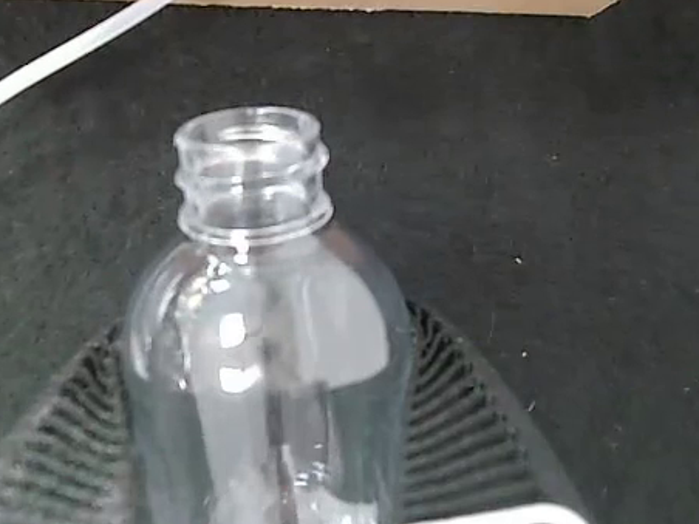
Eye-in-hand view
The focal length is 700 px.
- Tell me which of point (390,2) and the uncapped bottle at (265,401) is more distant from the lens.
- point (390,2)
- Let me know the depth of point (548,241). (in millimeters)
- about 164 millimeters
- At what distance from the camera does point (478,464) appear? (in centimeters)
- about 9.4 centimeters
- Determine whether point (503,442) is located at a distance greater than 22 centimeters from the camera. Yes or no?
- no
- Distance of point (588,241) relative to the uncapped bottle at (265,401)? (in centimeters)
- about 9.5 centimeters
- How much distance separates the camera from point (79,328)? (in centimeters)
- about 14.8 centimeters
